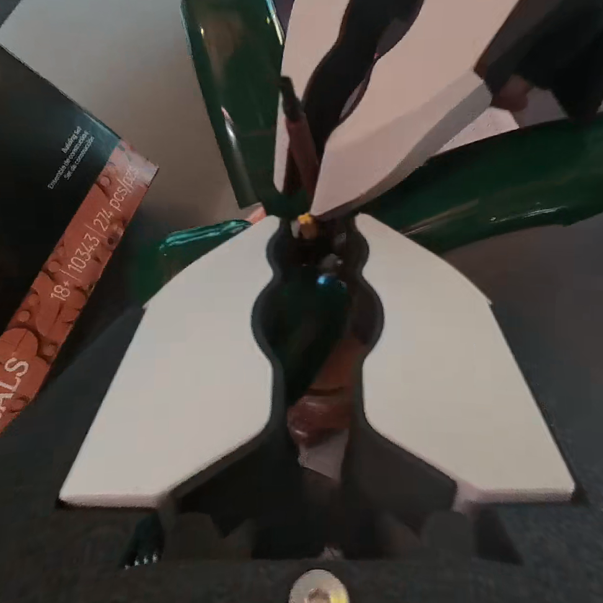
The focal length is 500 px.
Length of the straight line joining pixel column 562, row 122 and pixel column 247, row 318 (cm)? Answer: I'd say 10.9 centimeters.
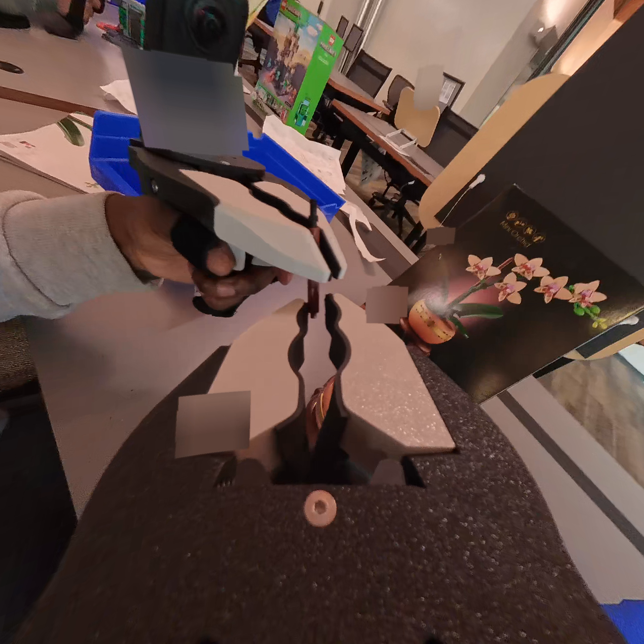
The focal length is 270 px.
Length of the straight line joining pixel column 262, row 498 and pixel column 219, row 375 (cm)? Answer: I'd say 4.1 centimeters.
